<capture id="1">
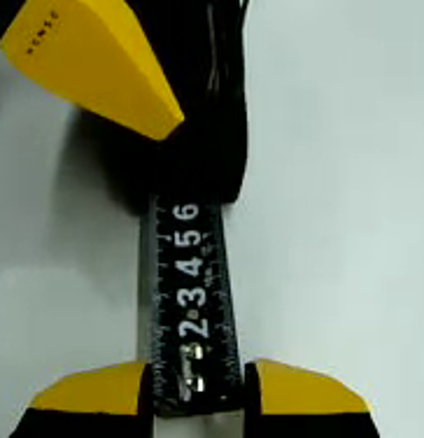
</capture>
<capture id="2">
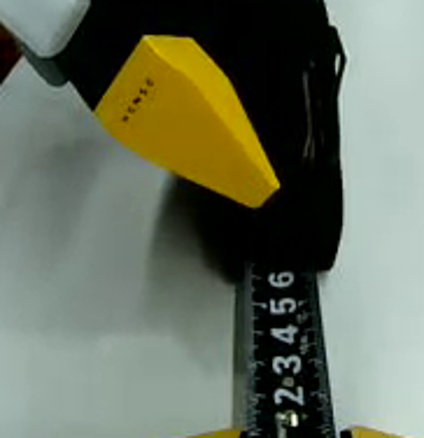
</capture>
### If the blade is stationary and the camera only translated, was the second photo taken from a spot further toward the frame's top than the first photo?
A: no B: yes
B: yes

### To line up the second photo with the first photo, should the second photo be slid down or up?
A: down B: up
B: up

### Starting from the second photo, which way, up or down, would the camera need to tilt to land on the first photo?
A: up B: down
B: down

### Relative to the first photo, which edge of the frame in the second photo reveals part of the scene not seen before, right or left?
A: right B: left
B: left

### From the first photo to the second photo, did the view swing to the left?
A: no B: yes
B: yes

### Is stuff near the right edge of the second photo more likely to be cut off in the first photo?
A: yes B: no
B: no

